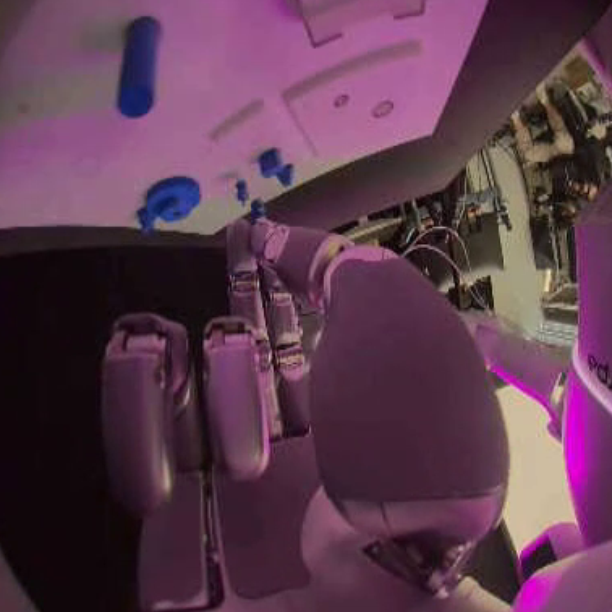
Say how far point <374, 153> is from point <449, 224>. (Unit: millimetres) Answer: 568
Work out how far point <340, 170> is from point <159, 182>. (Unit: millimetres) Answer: 240
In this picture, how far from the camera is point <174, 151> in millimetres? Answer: 150
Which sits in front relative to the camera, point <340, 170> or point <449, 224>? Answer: point <340, 170>
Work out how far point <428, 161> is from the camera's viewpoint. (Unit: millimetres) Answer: 337
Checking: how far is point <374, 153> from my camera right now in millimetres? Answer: 269
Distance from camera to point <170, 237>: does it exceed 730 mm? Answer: nope
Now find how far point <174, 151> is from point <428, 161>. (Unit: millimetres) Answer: 405
